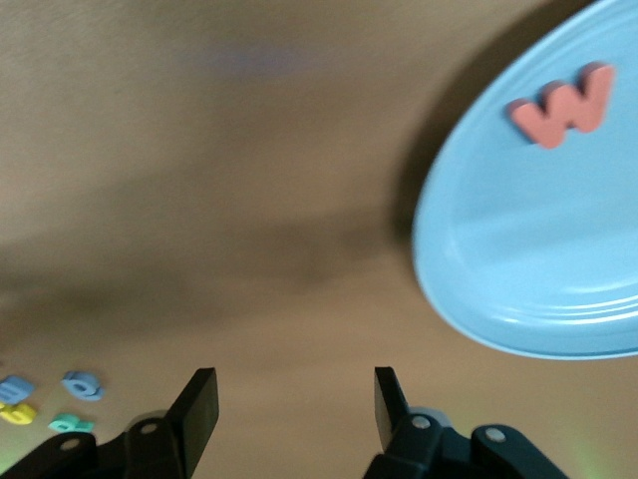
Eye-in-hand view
Relative to the gripper's current aim, how far over and up or down is the light blue plate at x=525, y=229? Don't use digits.
right by eleven centimetres, up by six centimetres
How far ahead of the fingertips is the light blue plate, measured along the gripper's pointing direction? Don't use digits.
four centimetres
